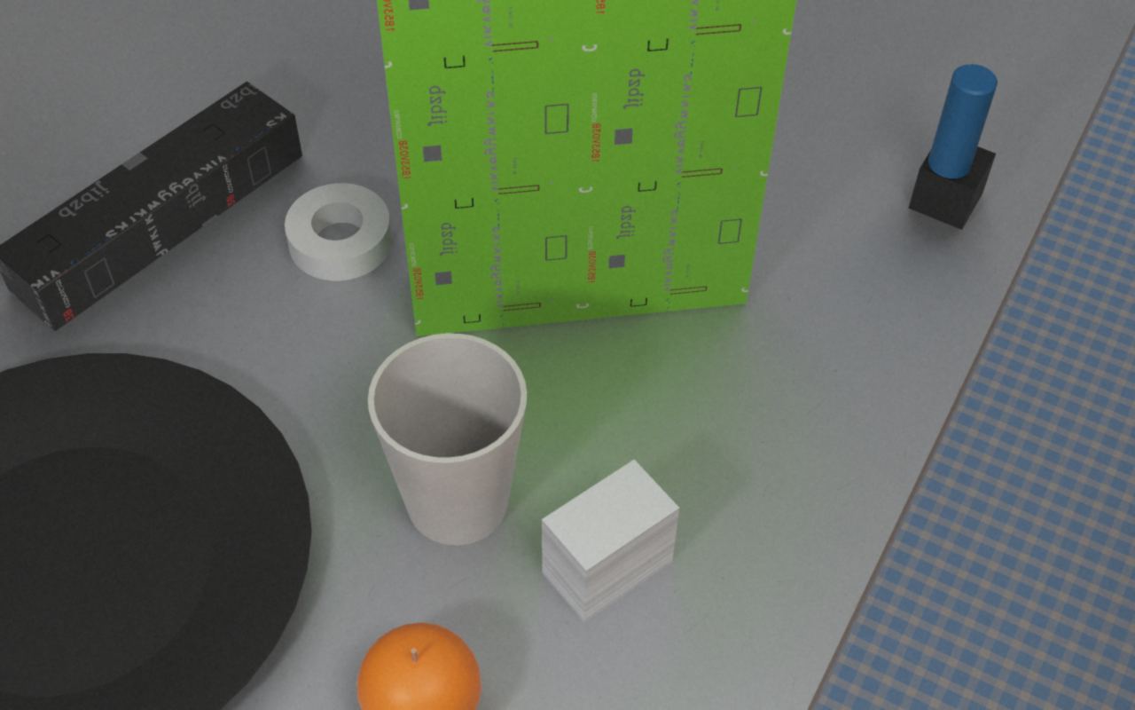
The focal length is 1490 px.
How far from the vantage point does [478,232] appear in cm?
82.4

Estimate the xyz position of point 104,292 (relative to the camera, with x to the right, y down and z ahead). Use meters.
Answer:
(-0.282, -0.038, 0.904)

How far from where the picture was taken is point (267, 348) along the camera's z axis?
88.5 centimetres

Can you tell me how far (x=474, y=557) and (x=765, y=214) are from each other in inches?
12.10

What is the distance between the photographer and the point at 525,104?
2.467 feet

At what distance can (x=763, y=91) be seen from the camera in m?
0.767

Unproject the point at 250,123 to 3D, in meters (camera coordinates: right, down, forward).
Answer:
(-0.201, -0.147, 0.944)

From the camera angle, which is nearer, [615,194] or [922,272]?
[615,194]

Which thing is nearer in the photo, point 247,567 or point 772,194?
point 247,567

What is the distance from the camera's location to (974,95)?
0.866m

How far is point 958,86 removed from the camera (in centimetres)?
86.9

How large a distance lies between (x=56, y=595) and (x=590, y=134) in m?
0.370

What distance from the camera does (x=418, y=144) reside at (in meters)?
0.764

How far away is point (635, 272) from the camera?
870 mm

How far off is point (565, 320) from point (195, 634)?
0.284 meters

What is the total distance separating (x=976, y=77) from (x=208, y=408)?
19.07 inches

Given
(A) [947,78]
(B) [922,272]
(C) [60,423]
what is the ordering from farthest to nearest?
(A) [947,78], (B) [922,272], (C) [60,423]

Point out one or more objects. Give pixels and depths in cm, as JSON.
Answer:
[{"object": "cylinder", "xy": [962, 121], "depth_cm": 88.3}]
